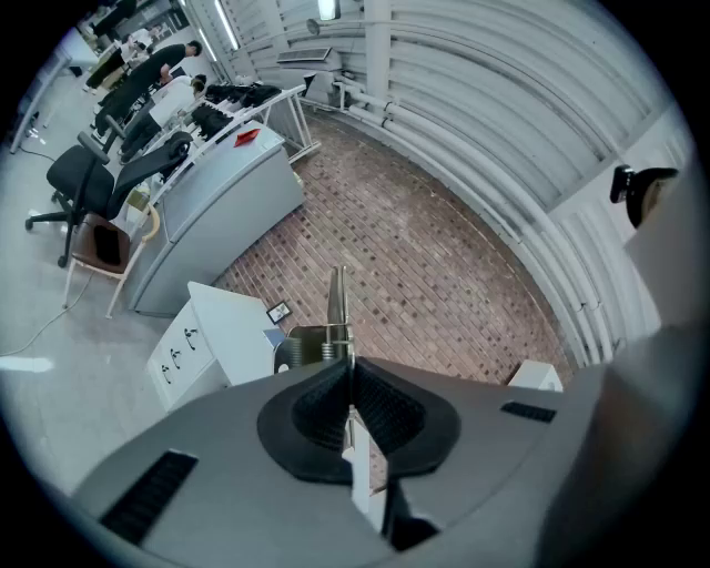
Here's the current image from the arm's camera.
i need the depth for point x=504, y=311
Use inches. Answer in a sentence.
The depth of point x=504, y=311 is 40.4 in.
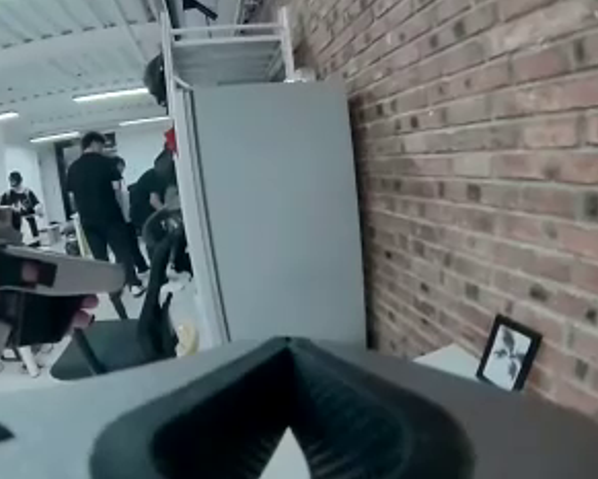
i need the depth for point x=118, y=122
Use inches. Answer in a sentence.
The depth of point x=118, y=122 is 131.5 in.
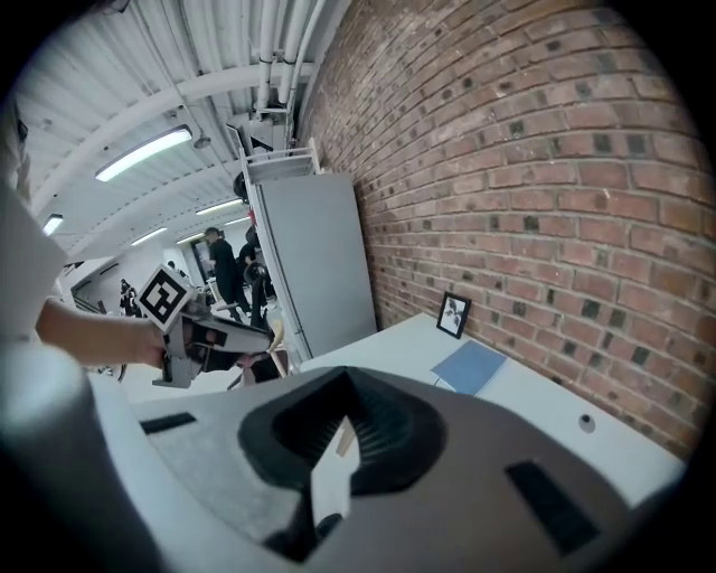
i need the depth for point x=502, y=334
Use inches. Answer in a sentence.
The depth of point x=502, y=334 is 16.5 in.
